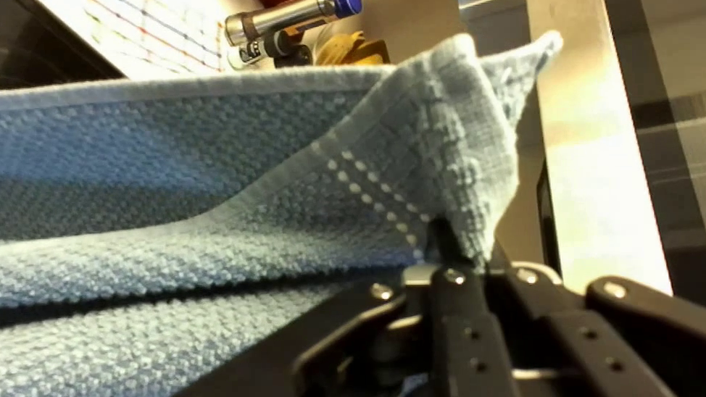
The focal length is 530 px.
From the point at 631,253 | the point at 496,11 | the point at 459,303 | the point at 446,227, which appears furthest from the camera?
the point at 496,11

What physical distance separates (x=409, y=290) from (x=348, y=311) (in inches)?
0.90

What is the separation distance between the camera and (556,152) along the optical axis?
38.1 centimetres

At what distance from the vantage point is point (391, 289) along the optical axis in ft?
0.412

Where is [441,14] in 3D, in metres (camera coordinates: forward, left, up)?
(1.052, -0.175, 0.365)

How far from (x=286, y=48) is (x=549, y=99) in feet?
2.330

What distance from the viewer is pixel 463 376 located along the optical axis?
85mm

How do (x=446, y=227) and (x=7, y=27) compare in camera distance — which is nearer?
(x=446, y=227)

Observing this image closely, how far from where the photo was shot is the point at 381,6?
114.2 cm

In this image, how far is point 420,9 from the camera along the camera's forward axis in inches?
42.64

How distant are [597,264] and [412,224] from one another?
0.791 feet

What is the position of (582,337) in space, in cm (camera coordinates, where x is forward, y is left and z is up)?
(9.5, -4.2, -2.5)

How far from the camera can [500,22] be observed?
623mm

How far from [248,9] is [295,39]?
18.2 centimetres

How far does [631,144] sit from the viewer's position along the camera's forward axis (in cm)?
36.2

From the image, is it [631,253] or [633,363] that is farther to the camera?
[631,253]

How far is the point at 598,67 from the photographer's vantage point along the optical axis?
38.0cm
